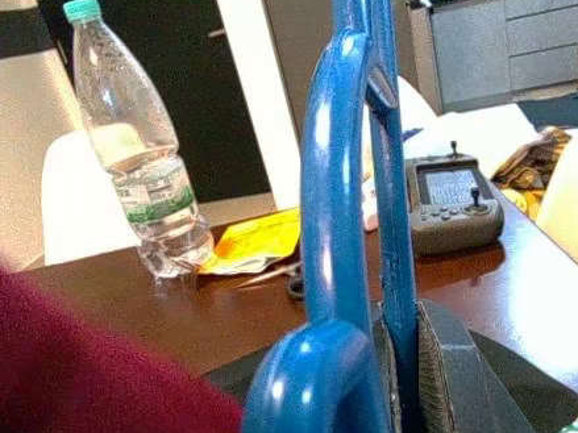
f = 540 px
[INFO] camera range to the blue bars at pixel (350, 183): 6 cm
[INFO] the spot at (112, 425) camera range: 9 cm
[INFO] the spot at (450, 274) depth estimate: 46 cm
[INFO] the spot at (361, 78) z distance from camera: 7 cm
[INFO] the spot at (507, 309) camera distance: 39 cm
